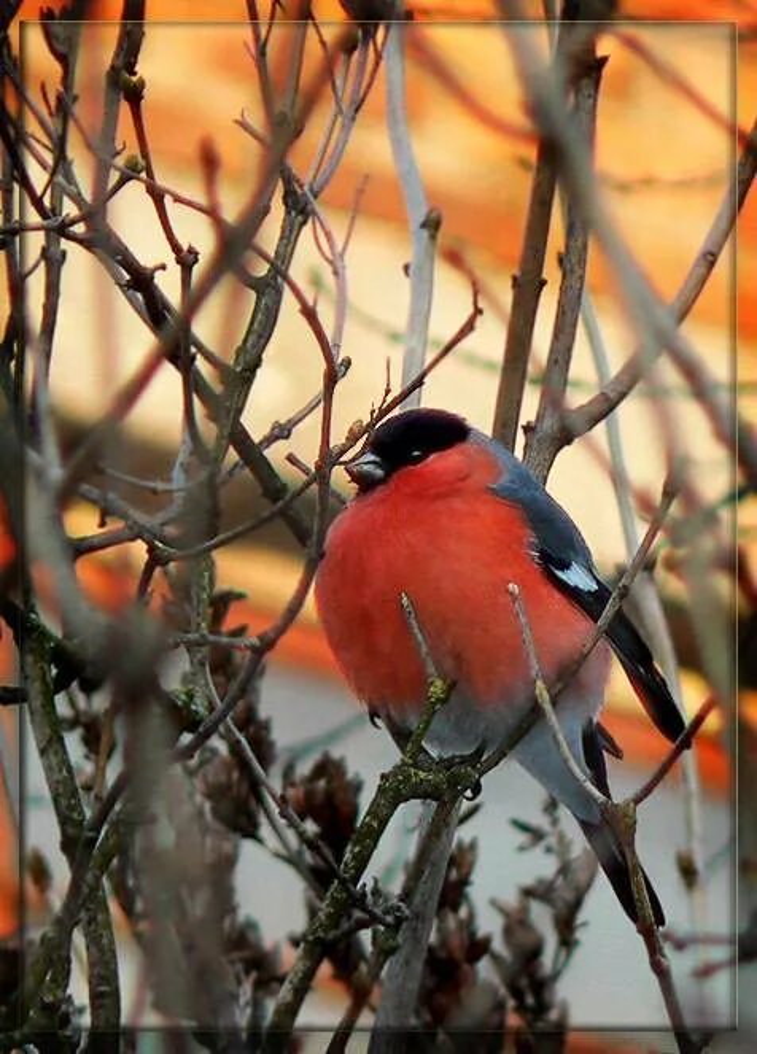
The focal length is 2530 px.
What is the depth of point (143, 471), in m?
0.61
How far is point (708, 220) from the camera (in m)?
0.65
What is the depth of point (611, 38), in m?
0.65
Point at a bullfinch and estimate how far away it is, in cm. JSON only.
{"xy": [468, 611], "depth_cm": 63.2}
